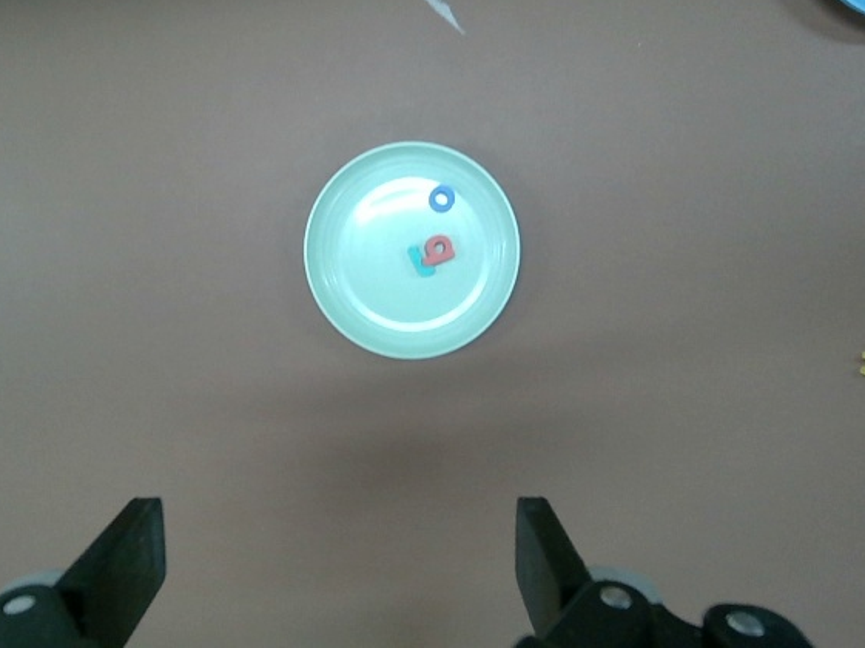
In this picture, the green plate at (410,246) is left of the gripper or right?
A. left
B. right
B
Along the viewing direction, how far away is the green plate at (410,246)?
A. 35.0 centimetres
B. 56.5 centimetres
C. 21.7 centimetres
B
